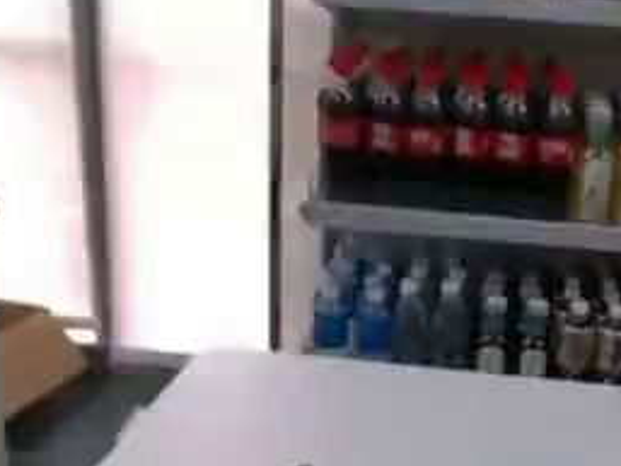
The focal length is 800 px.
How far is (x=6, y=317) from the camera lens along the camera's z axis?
217.5cm

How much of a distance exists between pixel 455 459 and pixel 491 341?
2.970ft

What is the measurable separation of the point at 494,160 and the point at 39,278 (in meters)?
1.43

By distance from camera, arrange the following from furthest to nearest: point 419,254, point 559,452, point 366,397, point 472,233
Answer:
point 419,254
point 472,233
point 366,397
point 559,452

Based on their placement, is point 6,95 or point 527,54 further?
point 6,95

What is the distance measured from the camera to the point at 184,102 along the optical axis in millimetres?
2053

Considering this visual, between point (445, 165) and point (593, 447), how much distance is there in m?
0.87

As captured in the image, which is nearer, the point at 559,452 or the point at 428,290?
the point at 559,452

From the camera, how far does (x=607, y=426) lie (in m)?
0.53

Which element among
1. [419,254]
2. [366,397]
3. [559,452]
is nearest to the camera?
[559,452]

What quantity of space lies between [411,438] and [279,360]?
146 mm

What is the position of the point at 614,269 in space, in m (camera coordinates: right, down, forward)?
(0.589, 0.069, 1.475)

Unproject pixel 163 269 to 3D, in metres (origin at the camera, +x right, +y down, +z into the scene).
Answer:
(-0.377, 0.099, 2.180)

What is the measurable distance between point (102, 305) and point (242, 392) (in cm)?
170.0

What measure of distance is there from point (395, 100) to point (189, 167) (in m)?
0.88

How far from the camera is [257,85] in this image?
2002 mm

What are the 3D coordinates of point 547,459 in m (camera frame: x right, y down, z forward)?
(0.152, 0.146, 0.489)

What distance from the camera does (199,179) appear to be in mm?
2095

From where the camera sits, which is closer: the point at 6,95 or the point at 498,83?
the point at 498,83

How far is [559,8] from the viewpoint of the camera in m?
1.22

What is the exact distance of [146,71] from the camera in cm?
205.4

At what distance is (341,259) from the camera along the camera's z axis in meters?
1.57

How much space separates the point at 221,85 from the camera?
2022 millimetres
